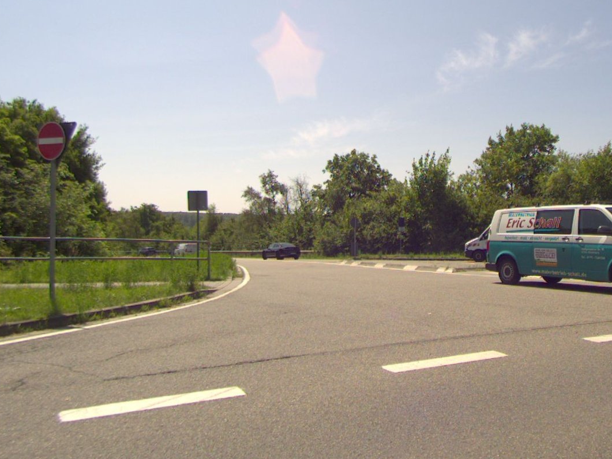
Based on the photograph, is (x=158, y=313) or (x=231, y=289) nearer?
(x=158, y=313)

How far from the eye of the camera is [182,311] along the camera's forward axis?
9.12 meters

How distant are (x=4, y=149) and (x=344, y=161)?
3053 cm

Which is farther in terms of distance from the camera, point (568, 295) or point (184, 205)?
point (184, 205)

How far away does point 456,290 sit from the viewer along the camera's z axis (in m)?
11.4

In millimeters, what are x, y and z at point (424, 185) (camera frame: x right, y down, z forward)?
(8733, -3057, 40916)

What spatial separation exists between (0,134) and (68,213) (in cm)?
618

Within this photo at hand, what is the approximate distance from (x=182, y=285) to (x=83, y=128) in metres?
36.1

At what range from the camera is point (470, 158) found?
142 feet

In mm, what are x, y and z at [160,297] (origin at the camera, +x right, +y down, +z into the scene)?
(-2586, 1166, 10600)

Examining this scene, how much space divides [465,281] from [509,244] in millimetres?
1524

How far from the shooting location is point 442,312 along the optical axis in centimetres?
857

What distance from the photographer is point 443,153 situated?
131ft

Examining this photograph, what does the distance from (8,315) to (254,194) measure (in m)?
64.8

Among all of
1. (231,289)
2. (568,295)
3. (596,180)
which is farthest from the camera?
(596,180)

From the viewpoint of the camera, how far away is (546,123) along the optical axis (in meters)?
44.5

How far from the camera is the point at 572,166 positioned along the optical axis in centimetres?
3770

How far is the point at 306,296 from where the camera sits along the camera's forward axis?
10.9m

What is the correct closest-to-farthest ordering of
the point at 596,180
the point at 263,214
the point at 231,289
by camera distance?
the point at 231,289, the point at 596,180, the point at 263,214

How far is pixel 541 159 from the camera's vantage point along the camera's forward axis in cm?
4276

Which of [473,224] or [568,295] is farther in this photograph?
[473,224]

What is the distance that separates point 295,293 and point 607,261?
22.0ft

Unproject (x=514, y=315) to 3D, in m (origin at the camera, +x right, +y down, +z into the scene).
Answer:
(3.15, 1.24, 8.30)
